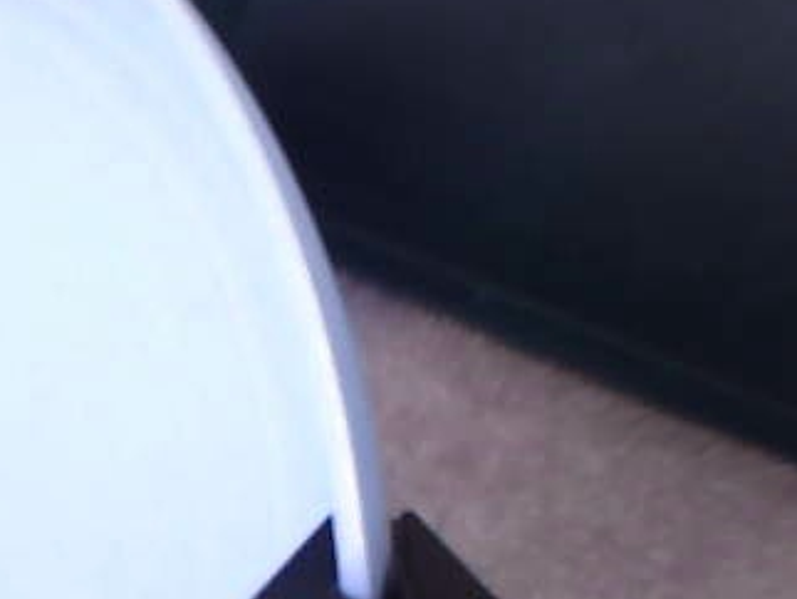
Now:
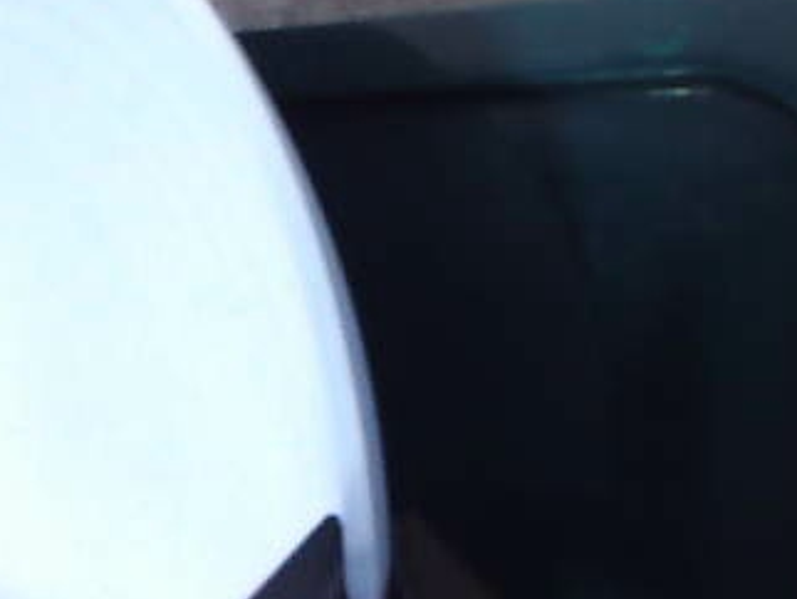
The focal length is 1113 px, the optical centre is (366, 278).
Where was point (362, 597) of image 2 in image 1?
moved
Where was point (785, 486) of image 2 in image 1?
out of view
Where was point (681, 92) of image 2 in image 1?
out of view
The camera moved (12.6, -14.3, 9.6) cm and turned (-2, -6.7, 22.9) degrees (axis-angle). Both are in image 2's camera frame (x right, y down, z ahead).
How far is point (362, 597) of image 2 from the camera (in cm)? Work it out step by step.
Match in image 1: it moved, so can't triangulate
Depth ≈ 10.6 cm
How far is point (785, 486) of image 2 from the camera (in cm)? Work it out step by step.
Match in image 1: out of view, so can't triangulate
Depth ≈ 12.0 cm
